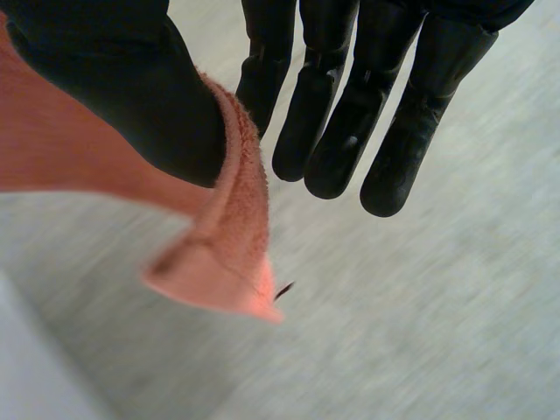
the spot at (194, 383) distance from lens (cm)	54.3
sensor-to-spot at (24, 346) distance (cm)	54.3
the spot at (104, 401) camera depth (cm)	54.4
the spot at (137, 246) depth value (cm)	60.3
